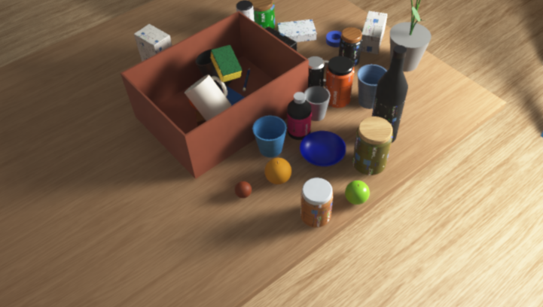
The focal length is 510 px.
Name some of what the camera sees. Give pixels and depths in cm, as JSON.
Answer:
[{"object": "box", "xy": [373, 31], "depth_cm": 158.7}, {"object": "jar", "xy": [372, 145], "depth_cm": 123.0}, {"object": "cup", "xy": [367, 89], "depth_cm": 140.5}]

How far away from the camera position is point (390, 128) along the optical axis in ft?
4.068

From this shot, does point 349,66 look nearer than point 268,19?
Yes

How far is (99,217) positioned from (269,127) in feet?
1.609

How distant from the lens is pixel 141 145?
1.413 m

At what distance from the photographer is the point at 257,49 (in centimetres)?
153.6

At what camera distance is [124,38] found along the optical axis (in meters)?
1.711

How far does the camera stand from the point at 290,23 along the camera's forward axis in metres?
1.690

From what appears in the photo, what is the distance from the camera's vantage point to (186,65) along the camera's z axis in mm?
1490

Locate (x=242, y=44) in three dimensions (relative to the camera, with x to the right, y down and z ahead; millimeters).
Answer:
(-89, -341, 1588)

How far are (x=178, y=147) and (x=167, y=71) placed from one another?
0.273 meters

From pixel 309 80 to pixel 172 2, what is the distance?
0.698 m

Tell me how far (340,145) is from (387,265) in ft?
3.139

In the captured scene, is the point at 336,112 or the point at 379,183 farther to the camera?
the point at 336,112

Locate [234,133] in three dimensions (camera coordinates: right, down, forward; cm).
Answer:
(-9.6, -5.2, 133.1)

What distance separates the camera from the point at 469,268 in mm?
2114

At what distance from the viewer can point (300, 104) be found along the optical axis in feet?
4.341
